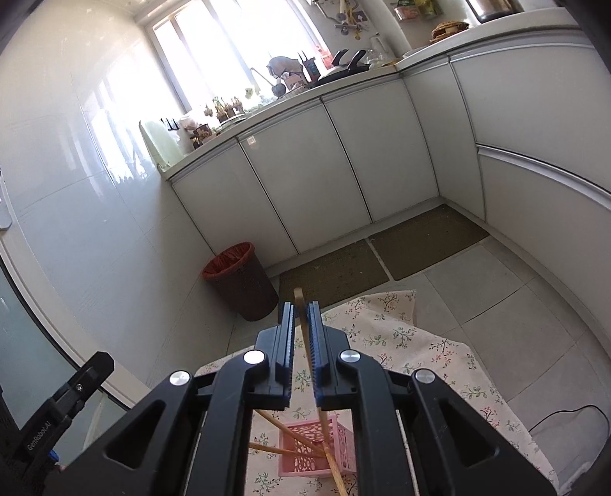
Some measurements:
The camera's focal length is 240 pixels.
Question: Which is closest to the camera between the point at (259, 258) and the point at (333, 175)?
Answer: point at (333, 175)

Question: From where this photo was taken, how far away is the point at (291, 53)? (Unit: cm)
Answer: 124.9

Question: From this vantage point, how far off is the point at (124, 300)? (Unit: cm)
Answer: 55.2

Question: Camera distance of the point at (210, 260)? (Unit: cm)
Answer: 112.1

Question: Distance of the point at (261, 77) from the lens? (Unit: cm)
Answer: 131.6

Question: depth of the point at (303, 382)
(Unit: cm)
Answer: 39.3

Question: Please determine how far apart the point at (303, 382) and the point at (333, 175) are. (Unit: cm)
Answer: 86.6

